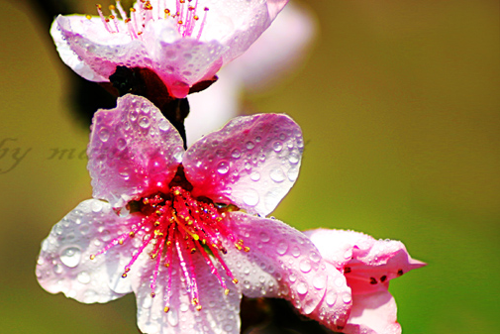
Depth of the white-pink petal at (184,316) from the viewer? Give it in cm. Reply in plain English.
Looks like 6.5 cm.

Checking: how far is the flower center at (181,238) from my camera right now? Give it in cm. Reply in plain English.
Looks like 6.9 cm.

I need the actual distance from the white-pink petal at (184,316) to the flower with water droplets at (188,229), not the on-screen one. Give it in cm. Reply in plain English.
I get 1.0 cm.

How much distance separates the camera from the flower with water droplets at (188,229)? Give it in cm. Reply in plain English.
Somewhere near 6.8 cm.

What's the depth of the surface at (220,188) in this frame? Give it in cm. Reply in plain English.
About 6.7 cm.

What is the direct line distance between the surface at (220,188) and the flower center at (181,238)? Give it in cm. Reply in plain English.
approx 0.8 cm

